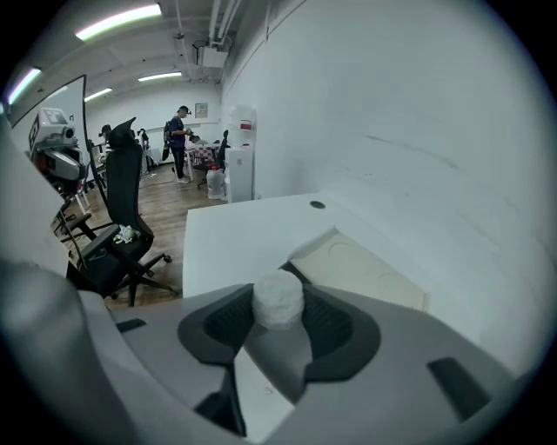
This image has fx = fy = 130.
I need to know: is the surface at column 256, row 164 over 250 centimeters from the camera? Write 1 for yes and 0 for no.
0
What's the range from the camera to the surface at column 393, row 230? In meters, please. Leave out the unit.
0.359
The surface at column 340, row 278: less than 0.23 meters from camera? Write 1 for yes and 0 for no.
1
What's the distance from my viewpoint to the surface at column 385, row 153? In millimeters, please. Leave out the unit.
337
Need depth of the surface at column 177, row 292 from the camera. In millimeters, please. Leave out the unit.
769
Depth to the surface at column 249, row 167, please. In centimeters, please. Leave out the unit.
139.6
